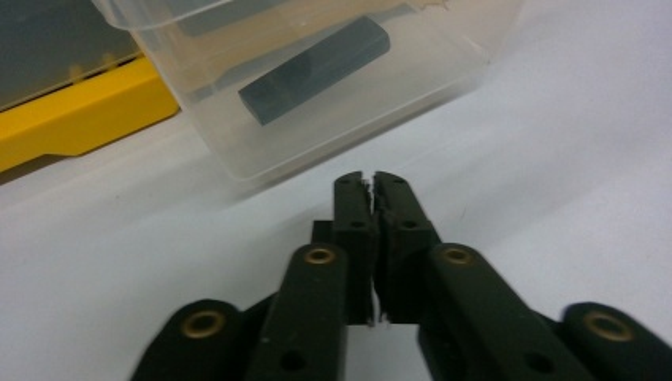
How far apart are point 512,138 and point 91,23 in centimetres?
17.7

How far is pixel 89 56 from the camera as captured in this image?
0.465ft

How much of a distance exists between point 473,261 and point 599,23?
0.181 metres

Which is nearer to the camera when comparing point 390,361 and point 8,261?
point 390,361

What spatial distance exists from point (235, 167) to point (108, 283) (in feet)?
0.214

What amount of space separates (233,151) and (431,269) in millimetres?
112

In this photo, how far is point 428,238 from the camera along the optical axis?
0.247 feet

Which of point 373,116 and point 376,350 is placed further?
point 373,116

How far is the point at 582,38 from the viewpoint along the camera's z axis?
17.1 centimetres

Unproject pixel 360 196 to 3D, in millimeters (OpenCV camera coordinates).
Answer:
(6, 1, 91)

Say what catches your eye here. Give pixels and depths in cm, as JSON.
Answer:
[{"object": "drawer", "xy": [317, 119], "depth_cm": 15.8}, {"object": "dark flat bar", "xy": [313, 72], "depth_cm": 13.2}]

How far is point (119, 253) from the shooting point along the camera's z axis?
0.443ft

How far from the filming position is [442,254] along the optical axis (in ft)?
0.235

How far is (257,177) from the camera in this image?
14.7 centimetres

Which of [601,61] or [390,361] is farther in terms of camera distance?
[601,61]

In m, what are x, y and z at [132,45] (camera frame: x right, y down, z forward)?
(-0.088, -0.063, 0.147)

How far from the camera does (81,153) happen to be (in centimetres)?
15.9

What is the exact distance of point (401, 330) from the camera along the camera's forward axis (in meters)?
0.114
